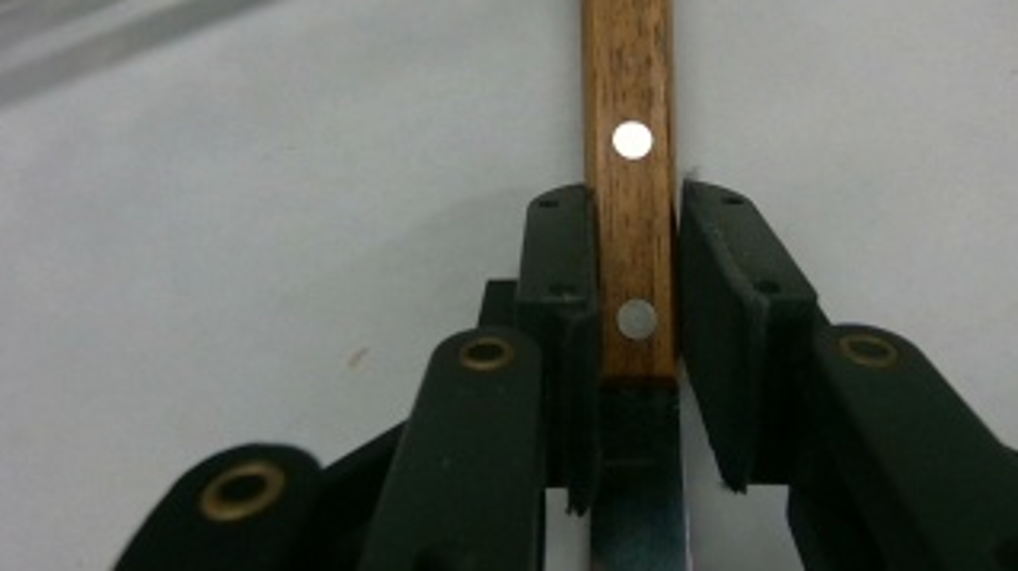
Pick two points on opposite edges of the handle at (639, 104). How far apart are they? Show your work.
Real size ≈ 1.2 cm
Edges: (584, 106), (670, 104)
Size in pixels = sqrt((670 - 584)^2 + (106 - 104)^2) = 86 px
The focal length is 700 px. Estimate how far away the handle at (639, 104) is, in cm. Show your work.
Depth = focal length * real size / size in pixels = 700 * 1.2 / 86 = 9.8 cm
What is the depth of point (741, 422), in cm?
7.3
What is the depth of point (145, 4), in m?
0.129
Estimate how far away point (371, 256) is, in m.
0.113
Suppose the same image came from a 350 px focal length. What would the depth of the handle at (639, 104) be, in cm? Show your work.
Depth = focal length * real size / size in pixels = 350 * 1.2 / 86 = 4.9 cm
